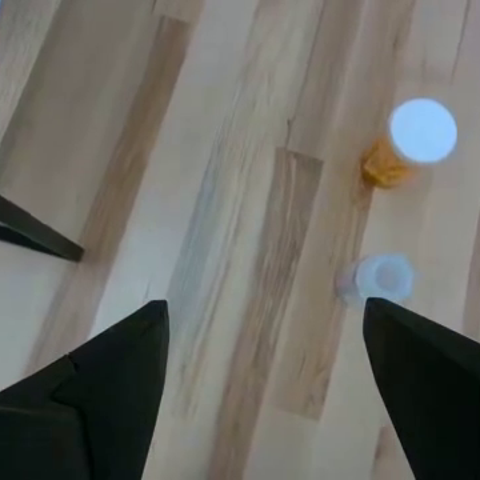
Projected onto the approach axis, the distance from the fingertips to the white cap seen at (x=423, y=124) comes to 19.6 cm.
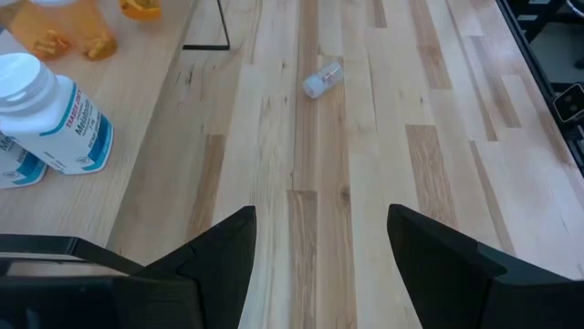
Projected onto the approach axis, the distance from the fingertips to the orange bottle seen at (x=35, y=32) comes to 20.7 cm.
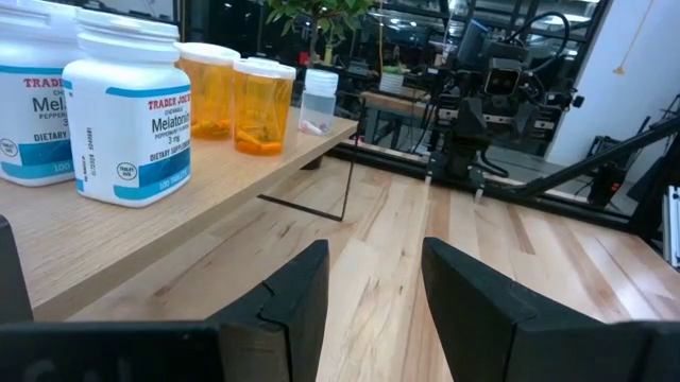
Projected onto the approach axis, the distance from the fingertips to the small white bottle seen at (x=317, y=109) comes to 27.6 cm.
